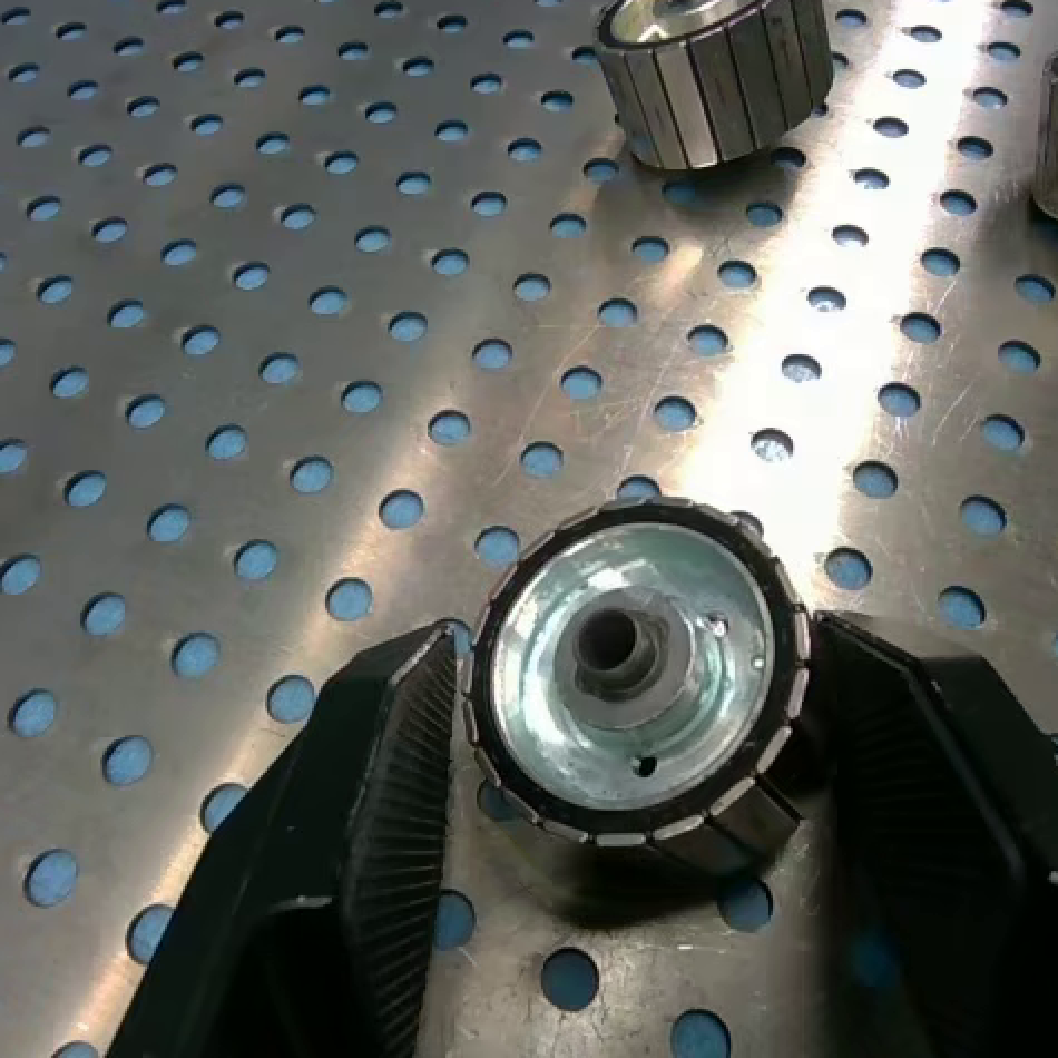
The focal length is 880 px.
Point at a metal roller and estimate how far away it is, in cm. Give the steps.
Location: (713, 72)
Edge pixels: (606, 79), (831, 79)
Size in the image = 831 − 606 = 225 px
Real size ≈ 3.7 cm
Distance = focal length × real size ÷ size in the image = 880 × 3.7 ÷ 225 = 14.5 cm
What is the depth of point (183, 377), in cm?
14.4
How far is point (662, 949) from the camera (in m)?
0.097
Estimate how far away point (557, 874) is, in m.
0.102
